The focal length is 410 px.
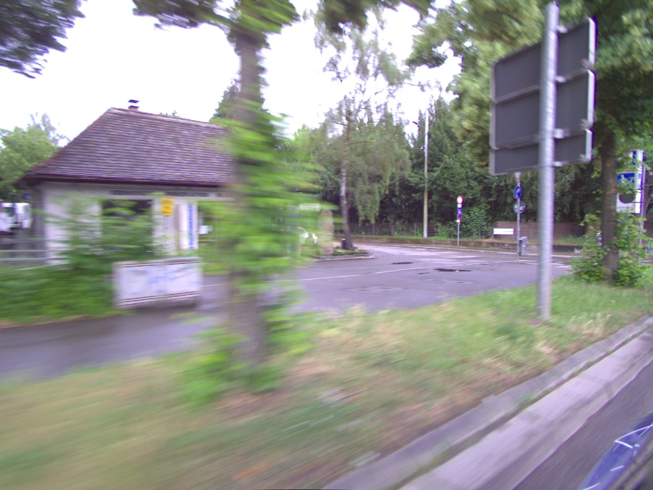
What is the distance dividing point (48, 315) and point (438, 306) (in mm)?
6228

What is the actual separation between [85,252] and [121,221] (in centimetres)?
96

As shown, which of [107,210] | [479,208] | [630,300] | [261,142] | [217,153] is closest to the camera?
[261,142]

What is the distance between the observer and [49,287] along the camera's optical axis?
584 cm

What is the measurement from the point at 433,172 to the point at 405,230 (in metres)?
6.66

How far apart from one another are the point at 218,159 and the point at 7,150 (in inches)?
2076

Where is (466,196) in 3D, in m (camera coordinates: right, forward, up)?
(10.76, 31.97, 3.59)

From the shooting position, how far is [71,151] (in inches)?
506

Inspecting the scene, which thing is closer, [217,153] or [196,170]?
[196,170]

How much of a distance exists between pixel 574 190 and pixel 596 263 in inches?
940

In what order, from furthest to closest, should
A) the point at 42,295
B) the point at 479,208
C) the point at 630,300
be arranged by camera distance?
the point at 479,208 > the point at 630,300 > the point at 42,295

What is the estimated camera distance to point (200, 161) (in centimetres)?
1587

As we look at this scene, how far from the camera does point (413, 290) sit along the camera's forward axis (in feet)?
31.6

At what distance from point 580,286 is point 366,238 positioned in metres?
29.7

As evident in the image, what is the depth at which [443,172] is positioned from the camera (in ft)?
107

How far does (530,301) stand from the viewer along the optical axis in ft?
24.9

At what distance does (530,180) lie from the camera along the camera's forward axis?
96.5 ft

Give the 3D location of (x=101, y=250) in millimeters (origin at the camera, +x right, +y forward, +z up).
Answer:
(-3551, 6209, -78)

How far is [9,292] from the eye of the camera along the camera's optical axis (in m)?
5.50

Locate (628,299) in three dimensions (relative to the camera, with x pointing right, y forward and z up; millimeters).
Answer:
(5740, 8099, -996)

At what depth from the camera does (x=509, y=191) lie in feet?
100

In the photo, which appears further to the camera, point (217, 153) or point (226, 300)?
point (217, 153)

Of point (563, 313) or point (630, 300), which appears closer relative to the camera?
point (563, 313)
